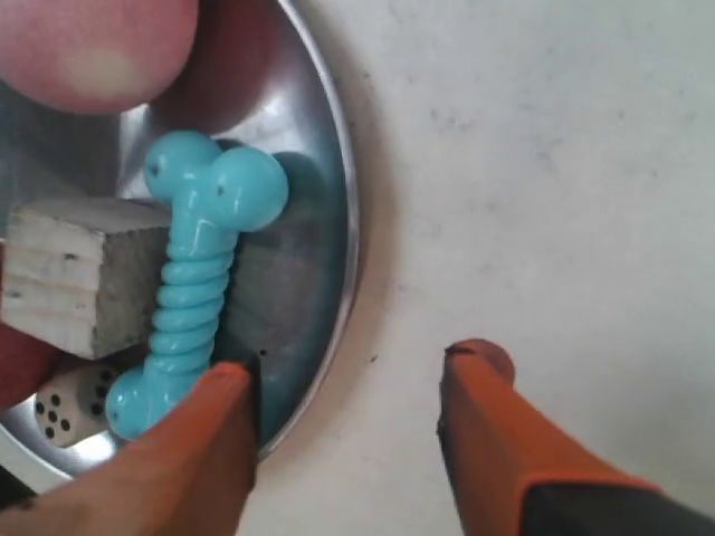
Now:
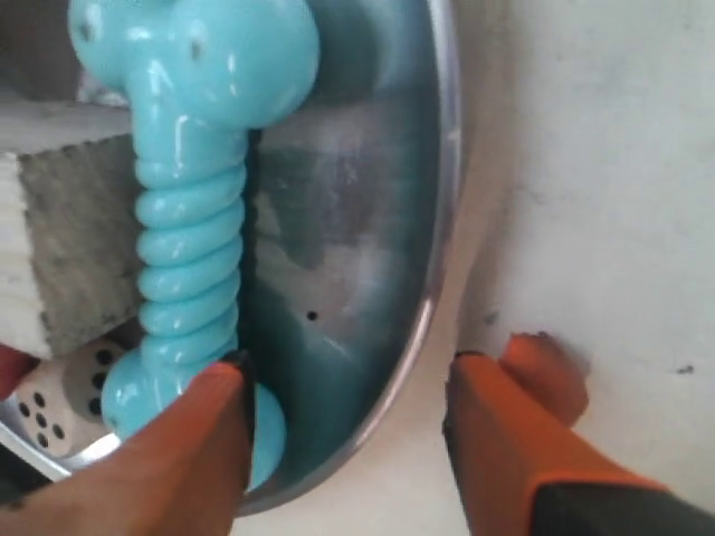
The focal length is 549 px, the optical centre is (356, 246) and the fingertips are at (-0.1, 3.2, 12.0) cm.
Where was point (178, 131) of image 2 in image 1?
[198, 228]
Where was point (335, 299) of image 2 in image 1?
[278, 342]
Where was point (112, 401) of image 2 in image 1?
[114, 402]
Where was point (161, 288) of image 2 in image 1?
[168, 321]
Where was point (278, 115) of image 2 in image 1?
[259, 226]
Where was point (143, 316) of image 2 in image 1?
[151, 340]
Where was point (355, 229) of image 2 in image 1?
[295, 297]
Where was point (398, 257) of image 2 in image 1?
[319, 318]
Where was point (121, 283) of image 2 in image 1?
[141, 318]
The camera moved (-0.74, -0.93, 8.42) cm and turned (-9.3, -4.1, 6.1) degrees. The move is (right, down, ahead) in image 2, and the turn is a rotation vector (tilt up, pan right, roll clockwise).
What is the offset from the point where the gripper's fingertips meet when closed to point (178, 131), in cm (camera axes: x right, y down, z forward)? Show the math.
In image 1: (198, 228)
Lens distortion: small
With the camera's turn undone = (198, 228) rotated by (9.3, 4.1, -6.1) degrees = (232, 154)
Disparity in x = 232 - 178 = 54 px
Pixels from centre = 232 - 356 = -124 px
Depth = (focal length · move right - pixels from centre · move ahead) / disparity = (549 · (-0.74) - (-124) · 8.42) / 54 = (-406.26 - (-1044.08)) / 54 = 637.82 / 54 = 11.8 cm
Right of the camera = (x - centre x) · depth / focal length = (178 - 356) · 11.8 / 549 = -3.8 cm
Down from the camera = (y - centre y) · depth / focal length = (131 - 246) · 11.8 / 549 = -2.5 cm
From the fingertips = (right, down, depth) - fingertips = (-3.8, -2.5, 11.8) - (-0.1, 3.2, 12.0) = (-3.7, -5.7, -0.2) cm
Between the fingers? no
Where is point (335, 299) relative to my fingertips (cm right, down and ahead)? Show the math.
In image 1: (278, 342)
Lens distortion: small
With the camera's turn undone = (278, 342) rotated by (9.3, 4.1, -6.1) degrees = (324, 257)
Disparity in y = 257 - 299 = -42 px
Pixels from centre = 257 - 246 = 11 px
Depth = (focal length · move down - pixels from centre · move ahead) / disparity = (549 · (-0.93) - 11 · 8.42) / (-42) = (-510.57 - 92.62) / (-42) = -603.19 / (-42) = 14.4 cm
Right of the camera = (x - centre x) · depth / focal length = (335 - 356) · 14.4 / 549 = -0.6 cm
Down from the camera = (y - centre y) · depth / focal length = (299 - 246) · 14.4 / 549 = 1.4 cm
From the fingertips = (right, down, depth) - fingertips = (-0.6, 1.4, 14.4) - (-0.1, 3.2, 12.0) = (-0.5, -1.8, 2.4) cm
Between the fingers? no
